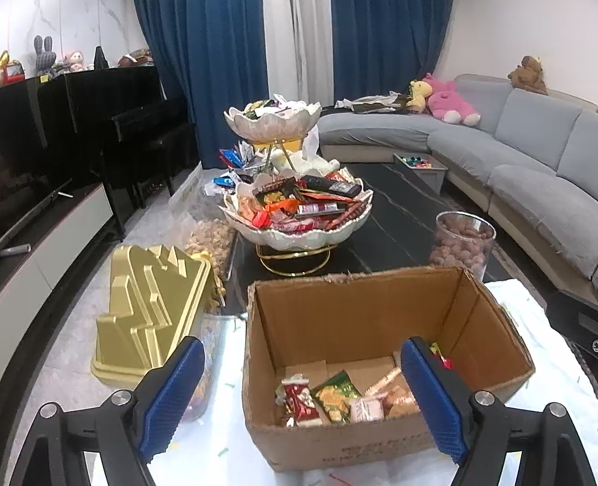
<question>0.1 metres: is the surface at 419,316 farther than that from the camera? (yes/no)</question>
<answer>Yes.</answer>
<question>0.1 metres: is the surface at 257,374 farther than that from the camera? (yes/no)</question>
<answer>Yes.</answer>
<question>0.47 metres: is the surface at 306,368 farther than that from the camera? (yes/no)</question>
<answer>No.</answer>
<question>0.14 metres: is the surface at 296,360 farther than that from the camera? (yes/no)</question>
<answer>Yes.</answer>
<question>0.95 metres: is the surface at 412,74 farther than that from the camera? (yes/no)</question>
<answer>Yes.</answer>
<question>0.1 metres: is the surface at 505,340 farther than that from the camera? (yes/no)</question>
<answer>Yes.</answer>
